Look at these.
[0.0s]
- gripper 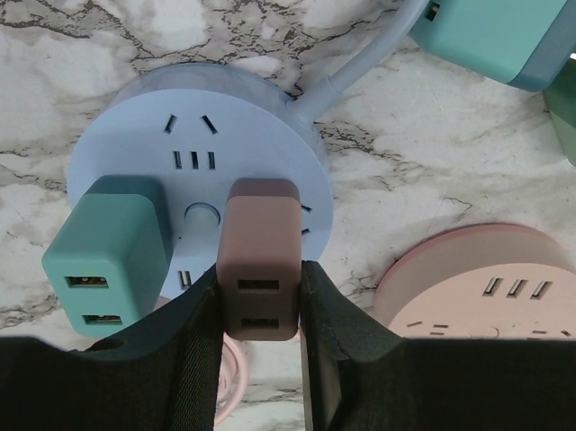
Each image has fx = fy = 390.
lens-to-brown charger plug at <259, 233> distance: 12.4 cm.
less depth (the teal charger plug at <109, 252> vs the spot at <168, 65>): The teal charger plug at <109, 252>.
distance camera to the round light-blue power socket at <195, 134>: 13.8 cm.
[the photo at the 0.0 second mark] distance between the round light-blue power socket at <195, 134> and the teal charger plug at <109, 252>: 5.0 cm.
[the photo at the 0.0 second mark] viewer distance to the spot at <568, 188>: 18.5 cm.
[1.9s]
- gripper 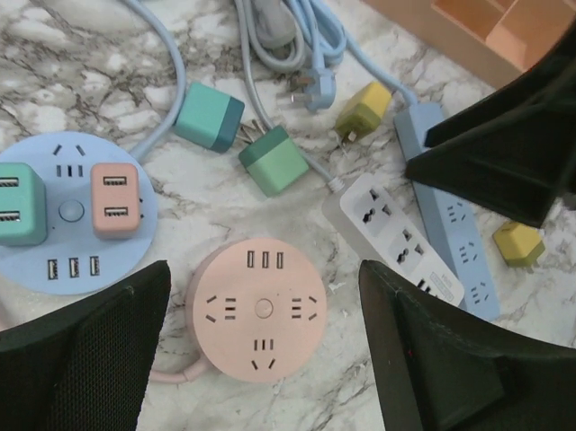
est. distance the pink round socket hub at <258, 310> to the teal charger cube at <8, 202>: 17.3 cm.
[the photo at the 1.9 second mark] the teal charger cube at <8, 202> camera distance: 19.9 cm.
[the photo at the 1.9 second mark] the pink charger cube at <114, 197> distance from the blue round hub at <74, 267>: 6.2 cm.
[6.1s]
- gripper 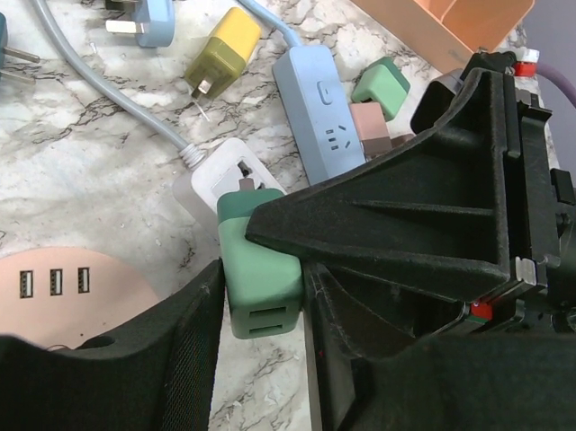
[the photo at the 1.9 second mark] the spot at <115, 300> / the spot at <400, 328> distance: 7.4 cm.
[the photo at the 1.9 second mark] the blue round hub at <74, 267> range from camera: 24.5 cm.
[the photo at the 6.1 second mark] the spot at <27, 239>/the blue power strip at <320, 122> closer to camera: The spot at <27, 239>.
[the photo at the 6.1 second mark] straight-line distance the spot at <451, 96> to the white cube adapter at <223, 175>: 14.1 cm.
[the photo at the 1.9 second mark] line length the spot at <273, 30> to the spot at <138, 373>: 28.5 cm.
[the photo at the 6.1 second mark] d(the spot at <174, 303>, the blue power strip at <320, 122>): 22.3 cm.
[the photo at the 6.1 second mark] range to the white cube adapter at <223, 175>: 24.0 cm.
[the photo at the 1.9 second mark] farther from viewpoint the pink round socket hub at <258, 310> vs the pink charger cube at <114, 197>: The pink round socket hub.
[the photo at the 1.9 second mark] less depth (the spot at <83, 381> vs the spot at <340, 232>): The spot at <83, 381>.
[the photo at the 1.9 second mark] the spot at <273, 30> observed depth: 31.7 cm.
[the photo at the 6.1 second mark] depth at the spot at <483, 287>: 12.0 cm.
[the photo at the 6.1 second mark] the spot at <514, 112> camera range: 15.3 cm.
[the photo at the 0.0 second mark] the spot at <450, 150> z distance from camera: 17.4 cm.
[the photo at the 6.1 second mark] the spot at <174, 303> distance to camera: 9.8 cm.
